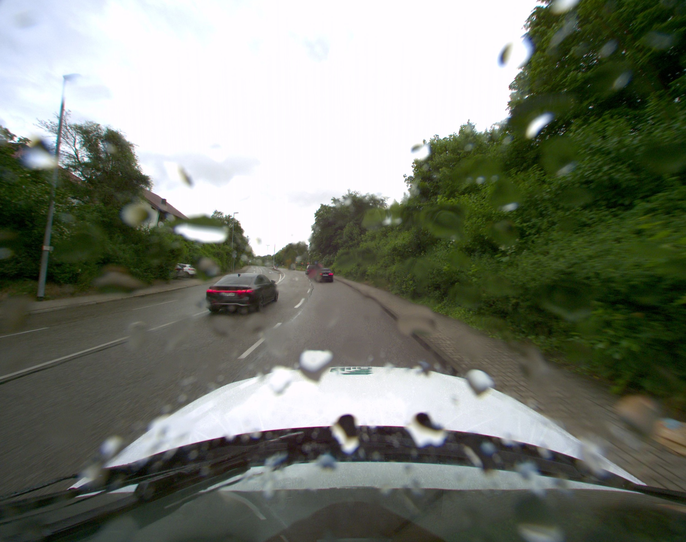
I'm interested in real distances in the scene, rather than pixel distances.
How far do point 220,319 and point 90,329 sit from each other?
10.2ft

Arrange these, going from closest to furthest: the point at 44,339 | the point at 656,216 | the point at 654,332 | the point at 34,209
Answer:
the point at 654,332, the point at 656,216, the point at 44,339, the point at 34,209

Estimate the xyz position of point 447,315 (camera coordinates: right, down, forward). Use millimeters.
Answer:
(3016, 1375, 7775)

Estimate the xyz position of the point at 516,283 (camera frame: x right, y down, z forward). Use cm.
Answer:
(331, 27, 505)

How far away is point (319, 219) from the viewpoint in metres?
60.4

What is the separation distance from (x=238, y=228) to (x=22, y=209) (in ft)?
116

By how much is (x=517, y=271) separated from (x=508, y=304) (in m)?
0.78

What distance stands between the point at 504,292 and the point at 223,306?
7630 mm

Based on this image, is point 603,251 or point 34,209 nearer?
point 603,251

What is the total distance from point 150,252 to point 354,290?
48.8 feet

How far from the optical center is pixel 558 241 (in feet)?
15.7

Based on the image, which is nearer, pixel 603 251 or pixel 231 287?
pixel 603 251

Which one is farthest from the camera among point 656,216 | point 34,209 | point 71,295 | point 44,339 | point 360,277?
point 360,277

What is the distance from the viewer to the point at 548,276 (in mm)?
4097

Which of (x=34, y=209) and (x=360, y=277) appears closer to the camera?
(x=34, y=209)

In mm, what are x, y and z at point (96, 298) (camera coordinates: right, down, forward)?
(-12587, 1446, 12888)

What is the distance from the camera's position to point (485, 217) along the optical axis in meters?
7.96

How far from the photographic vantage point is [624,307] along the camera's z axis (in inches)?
135

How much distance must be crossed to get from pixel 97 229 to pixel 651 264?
22716 mm

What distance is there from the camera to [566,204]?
260 inches

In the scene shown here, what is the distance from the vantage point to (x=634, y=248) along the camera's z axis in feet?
10.6

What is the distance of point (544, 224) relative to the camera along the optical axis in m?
6.51

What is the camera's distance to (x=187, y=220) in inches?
1773
